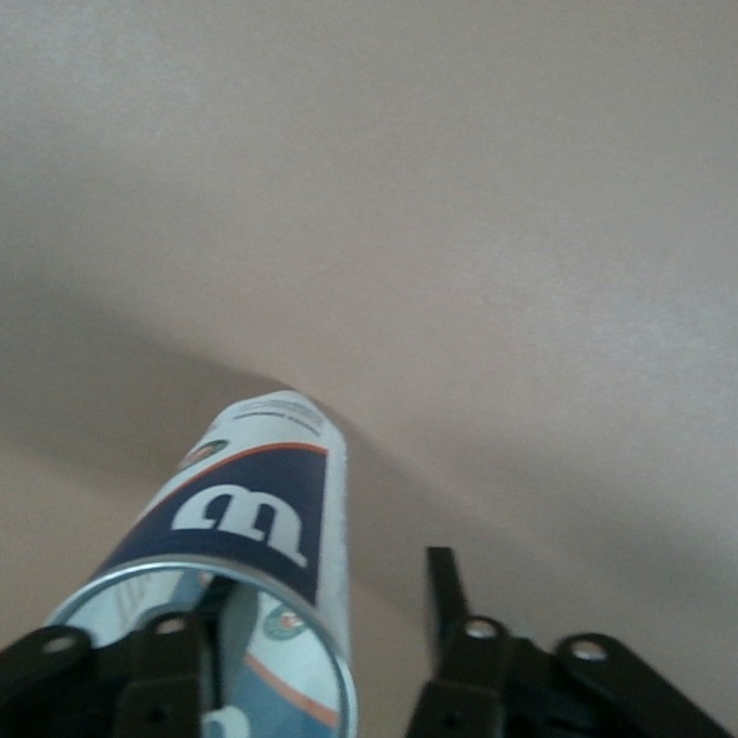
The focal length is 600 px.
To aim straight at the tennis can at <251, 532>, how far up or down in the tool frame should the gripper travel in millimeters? 20 up
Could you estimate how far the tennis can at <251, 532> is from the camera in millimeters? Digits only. 160
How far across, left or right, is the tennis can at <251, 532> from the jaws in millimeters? 24 left
